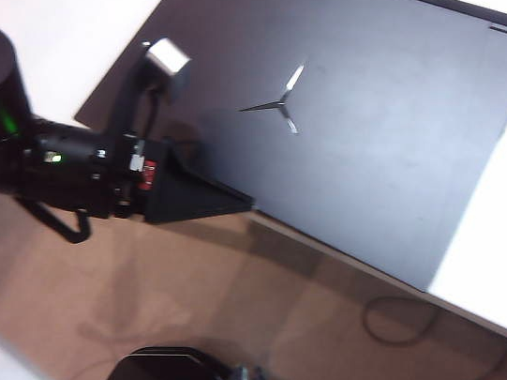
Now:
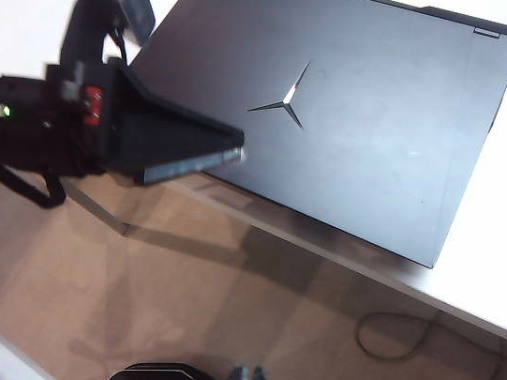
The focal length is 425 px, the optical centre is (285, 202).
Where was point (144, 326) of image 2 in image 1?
[152, 310]
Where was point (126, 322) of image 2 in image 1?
[134, 306]
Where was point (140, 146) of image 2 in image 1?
moved
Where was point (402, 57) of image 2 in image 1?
[407, 52]
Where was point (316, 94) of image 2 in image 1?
[313, 94]
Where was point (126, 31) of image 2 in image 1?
moved
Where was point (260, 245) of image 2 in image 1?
[266, 229]
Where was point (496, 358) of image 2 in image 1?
[504, 344]
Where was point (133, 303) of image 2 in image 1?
[140, 287]
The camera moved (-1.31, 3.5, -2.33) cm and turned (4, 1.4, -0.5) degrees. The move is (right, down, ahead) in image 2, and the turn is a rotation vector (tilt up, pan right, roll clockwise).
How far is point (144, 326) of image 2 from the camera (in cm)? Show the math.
Same point in image 1: (152, 310)
Lens distortion: small
With the camera's turn undone = (152, 310) rotated by (-4, -1.4, 0.5) degrees = (137, 342)
Shift in y = 342 - 326 = 16 px
Pixels from centre = 342 - 202 = 140 px
Depth = (focal length * move down - pixels from centre * move ahead) / shift = (425 * 3.5 - 140 * (-2.33)) / 16 = (1487.5 - (-326.2)) / 16 = 1813.7 / 16 = 113.4 cm
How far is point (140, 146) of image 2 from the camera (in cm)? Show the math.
Same point in image 1: it moved, so can't triangulate
Depth ≈ 25.1 cm
